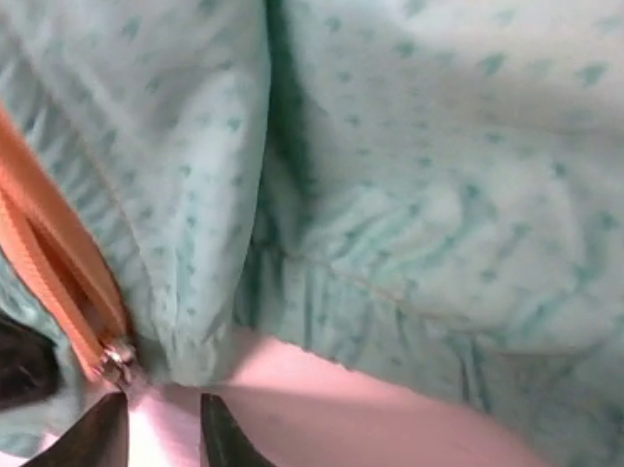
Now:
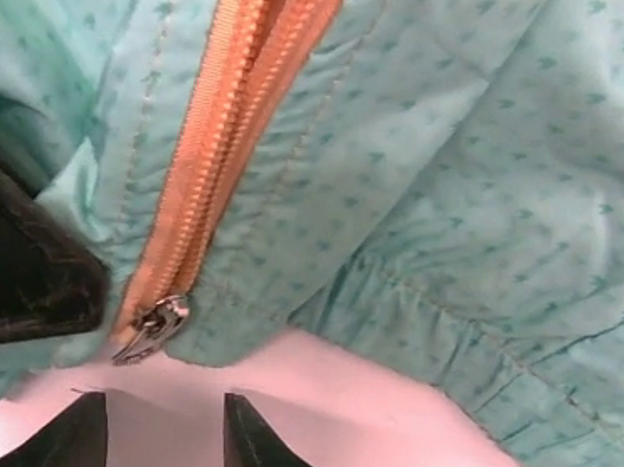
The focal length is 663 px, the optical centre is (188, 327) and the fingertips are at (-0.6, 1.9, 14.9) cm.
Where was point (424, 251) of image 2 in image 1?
[383, 250]
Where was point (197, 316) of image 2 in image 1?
[154, 348]
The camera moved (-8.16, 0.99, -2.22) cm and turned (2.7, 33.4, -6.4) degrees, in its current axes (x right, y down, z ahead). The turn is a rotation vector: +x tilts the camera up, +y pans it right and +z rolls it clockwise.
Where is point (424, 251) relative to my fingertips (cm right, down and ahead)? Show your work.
Same point in image 1: (383, 250)
Lens distortion: small
Without the rotation = (383, 250) rotated by (-2.7, -33.4, 6.4) degrees = (-8, 282)
Shift in x = -8 - 424 = -432 px
Pixels from centre = -8 - 188 = -196 px
Depth = (focal length * move right - pixels from centre * move ahead) / shift = (663 * (-8.16) - (-196) * (-2.22)) / (-432) = (-5410.08 - 435.12) / (-432) = -5845.2 / (-432) = 13.5 cm
Right of the camera = (x - centre x) * depth / focal length = (424 - 188) * 13.5 / 663 = 4.8 cm
Down from the camera = (y - centre y) * depth / focal length = (251 - 327) * 13.5 / 663 = -1.5 cm
Offset = (right, down, depth) - fingertips = (4.8, -1.5, 13.5) - (-0.6, 1.9, 14.9) = (5.4, -3.4, -1.4) cm
Between the fingers? no
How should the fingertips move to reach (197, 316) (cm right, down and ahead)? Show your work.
Same point in image 1: (154, 348)
Lens distortion: small
Without the rotation = (154, 348) rotated by (-2.7, -33.4, 6.4) degrees = (-305, 358)
Shift in x = -305 - 197 = -502 px
Pixels from centre = -305 - 188 = -493 px
Depth = (focal length * move right - pixels from centre * move ahead) / shift = (663 * (-8.16) - (-493) * (-2.22)) / (-502) = (-5410.08 - 1094.46) / (-502) = -6504.54 / (-502) = 13.0 cm
Right of the camera = (x - centre x) * depth / focal length = (197 - 188) * 13.0 / 663 = 0.2 cm
Down from the camera = (y - centre y) * depth / focal length = (316 - 327) * 13.0 / 663 = -0.2 cm
Offset = (right, down, depth) - fingertips = (0.2, -0.2, 13.0) - (-0.6, 1.9, 14.9) = (0.8, -2.1, -1.9) cm
Between the fingers? no
